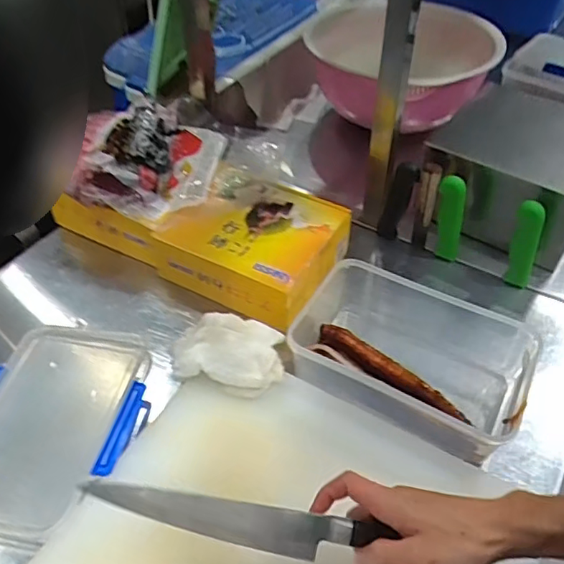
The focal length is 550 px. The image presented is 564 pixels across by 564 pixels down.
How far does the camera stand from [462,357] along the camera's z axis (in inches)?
26.81

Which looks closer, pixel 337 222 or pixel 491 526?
pixel 491 526

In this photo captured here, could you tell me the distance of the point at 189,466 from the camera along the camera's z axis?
0.572m

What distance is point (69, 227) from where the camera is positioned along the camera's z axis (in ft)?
2.674

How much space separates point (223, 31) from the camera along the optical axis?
3.781 feet

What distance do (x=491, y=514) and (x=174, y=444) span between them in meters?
0.320

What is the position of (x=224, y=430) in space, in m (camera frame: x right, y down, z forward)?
(-0.061, 0.158, 0.586)

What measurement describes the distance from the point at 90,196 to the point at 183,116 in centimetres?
18.2

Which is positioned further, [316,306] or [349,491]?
[316,306]

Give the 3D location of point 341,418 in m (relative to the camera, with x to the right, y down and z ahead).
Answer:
(0.063, 0.146, 0.586)

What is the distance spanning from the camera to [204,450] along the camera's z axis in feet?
1.898

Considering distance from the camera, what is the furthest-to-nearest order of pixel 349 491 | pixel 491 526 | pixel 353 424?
pixel 353 424 > pixel 349 491 > pixel 491 526

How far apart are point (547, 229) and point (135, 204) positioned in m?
0.550

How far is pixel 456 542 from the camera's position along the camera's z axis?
39.3 centimetres

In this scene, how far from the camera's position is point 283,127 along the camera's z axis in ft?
3.253

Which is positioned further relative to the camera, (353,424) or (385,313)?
(385,313)

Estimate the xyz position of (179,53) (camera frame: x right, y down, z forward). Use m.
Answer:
(-0.149, -0.333, 0.800)

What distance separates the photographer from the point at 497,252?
0.799 metres

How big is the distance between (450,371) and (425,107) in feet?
1.416

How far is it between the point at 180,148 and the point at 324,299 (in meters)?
0.296

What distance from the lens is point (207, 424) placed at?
59.0cm

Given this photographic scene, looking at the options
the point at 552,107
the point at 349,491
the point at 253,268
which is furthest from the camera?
the point at 552,107

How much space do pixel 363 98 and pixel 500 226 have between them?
0.946 feet
